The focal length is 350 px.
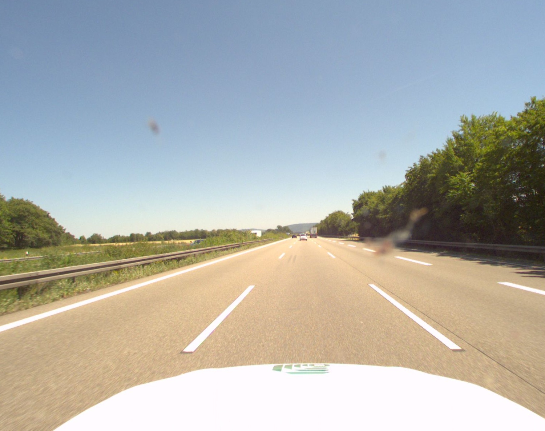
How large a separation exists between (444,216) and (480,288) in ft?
74.6

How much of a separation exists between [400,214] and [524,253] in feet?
80.7

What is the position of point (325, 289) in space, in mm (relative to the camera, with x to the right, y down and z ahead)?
(1467, 1998, 9485)

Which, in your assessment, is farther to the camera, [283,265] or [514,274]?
[283,265]

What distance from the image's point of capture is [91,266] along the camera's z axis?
1136cm

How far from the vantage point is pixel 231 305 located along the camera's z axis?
763 cm

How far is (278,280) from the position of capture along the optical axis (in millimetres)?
11663

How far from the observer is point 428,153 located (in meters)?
31.6

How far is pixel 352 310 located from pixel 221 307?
2807mm

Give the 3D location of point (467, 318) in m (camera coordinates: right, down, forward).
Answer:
(3.40, 1.77, 5.81)

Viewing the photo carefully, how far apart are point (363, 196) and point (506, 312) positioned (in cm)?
6629

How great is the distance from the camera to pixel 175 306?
7810 mm

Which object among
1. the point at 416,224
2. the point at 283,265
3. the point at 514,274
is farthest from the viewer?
the point at 416,224

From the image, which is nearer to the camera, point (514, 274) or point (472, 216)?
point (514, 274)

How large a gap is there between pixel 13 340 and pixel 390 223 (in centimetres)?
5078

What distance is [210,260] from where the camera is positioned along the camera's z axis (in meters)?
22.2

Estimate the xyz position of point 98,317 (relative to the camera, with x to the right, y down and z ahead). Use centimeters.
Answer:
(-327, 192, 687)

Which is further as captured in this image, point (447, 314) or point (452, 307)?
point (452, 307)

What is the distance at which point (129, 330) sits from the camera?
232 inches

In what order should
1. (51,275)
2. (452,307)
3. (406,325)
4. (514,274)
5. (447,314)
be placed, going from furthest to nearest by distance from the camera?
(514,274), (51,275), (452,307), (447,314), (406,325)

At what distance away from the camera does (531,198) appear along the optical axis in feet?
63.7

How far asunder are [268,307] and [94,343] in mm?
3216

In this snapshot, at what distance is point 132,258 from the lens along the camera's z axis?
49.4 ft
